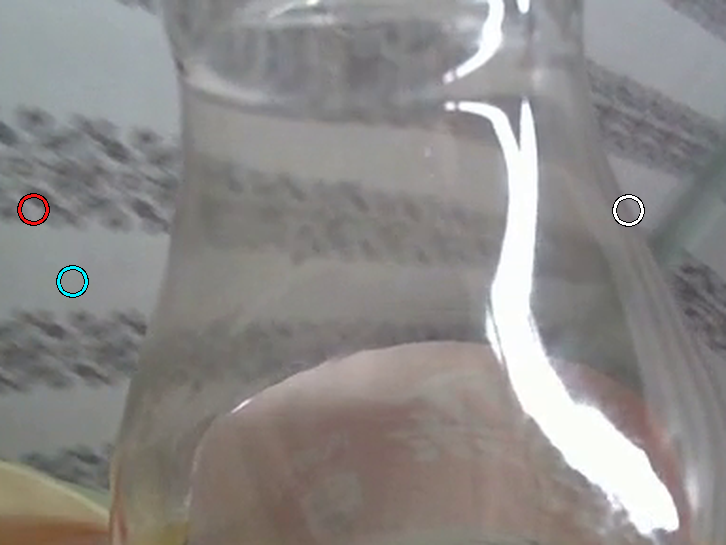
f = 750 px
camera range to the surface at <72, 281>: 47.3 centimeters
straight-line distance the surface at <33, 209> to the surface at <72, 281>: 6.0 centimeters
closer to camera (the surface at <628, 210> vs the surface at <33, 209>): The surface at <33, 209>
